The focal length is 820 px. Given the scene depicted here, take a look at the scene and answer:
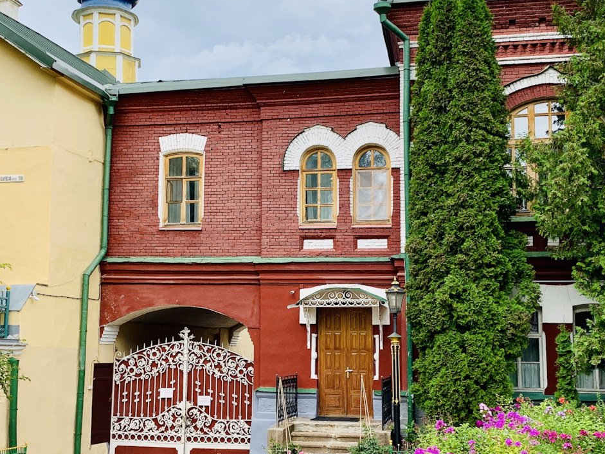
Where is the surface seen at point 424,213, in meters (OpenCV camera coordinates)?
(1.89, -0.20, 12.86)

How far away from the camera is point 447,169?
1270 cm

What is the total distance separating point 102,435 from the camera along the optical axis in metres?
14.9

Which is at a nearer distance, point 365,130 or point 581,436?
point 581,436

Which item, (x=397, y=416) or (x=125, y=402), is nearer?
(x=397, y=416)

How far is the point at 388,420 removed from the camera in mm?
12971

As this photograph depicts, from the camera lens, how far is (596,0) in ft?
40.6

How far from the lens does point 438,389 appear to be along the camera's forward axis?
39.3 feet

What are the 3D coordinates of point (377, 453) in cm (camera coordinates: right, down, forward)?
(110, 335, 1207)

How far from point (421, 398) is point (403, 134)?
4.54 metres

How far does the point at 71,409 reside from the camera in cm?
1410

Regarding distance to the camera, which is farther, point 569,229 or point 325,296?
point 325,296

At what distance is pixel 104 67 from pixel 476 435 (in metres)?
18.9

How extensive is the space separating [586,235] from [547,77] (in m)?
3.26

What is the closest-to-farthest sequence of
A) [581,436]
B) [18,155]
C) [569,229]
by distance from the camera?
[581,436] < [569,229] < [18,155]

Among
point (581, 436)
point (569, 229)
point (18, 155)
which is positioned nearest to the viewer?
point (581, 436)

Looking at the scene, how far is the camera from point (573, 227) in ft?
38.5

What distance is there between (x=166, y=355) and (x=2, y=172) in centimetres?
432

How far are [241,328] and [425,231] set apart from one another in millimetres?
15002

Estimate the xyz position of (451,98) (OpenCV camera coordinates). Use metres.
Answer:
(2.28, -1.99, 12.77)

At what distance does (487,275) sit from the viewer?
40.3 feet

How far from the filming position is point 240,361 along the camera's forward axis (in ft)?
48.1

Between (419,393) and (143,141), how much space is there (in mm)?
7143
